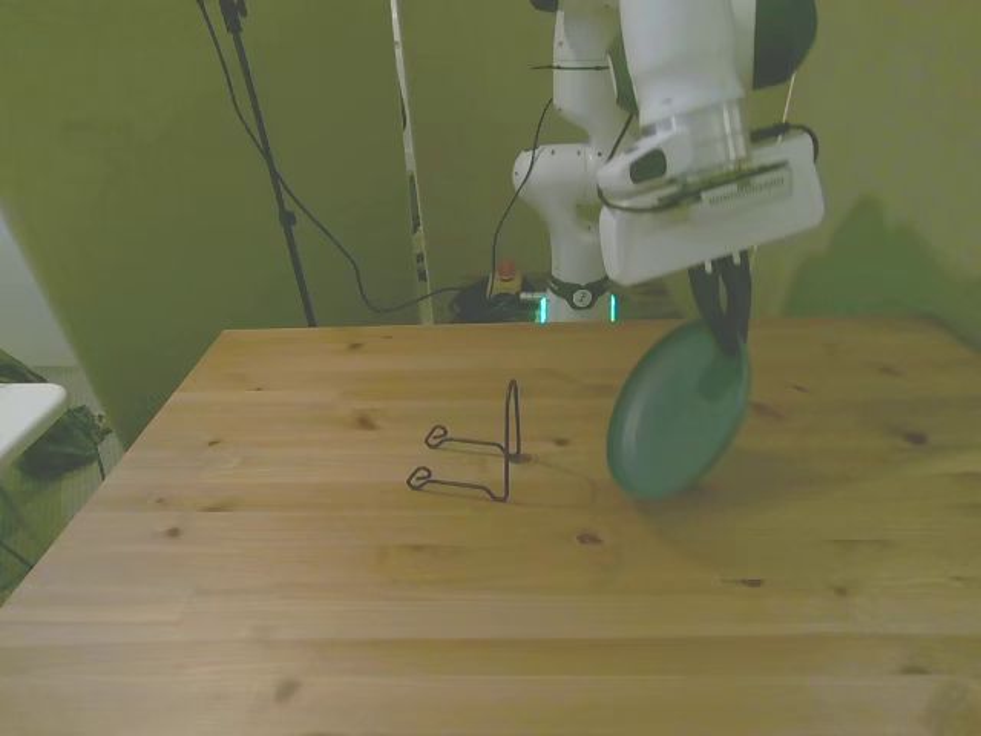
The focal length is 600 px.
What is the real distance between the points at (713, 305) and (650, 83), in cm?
19.9
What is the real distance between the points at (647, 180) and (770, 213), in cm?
12.3
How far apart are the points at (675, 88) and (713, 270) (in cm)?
15.9
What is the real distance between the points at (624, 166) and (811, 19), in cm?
21.4
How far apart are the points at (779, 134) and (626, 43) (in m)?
0.157
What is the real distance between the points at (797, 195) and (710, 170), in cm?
9.2
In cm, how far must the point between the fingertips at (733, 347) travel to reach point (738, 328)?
2.4
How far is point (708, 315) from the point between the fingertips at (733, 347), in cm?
4.2
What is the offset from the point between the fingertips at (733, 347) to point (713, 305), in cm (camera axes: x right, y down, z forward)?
-2.9, -3.7, -2.6
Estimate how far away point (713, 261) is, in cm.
53.4
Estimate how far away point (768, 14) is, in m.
0.505
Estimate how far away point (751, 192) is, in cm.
51.6
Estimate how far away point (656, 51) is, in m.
0.460
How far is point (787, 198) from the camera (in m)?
0.518
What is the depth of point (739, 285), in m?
0.543
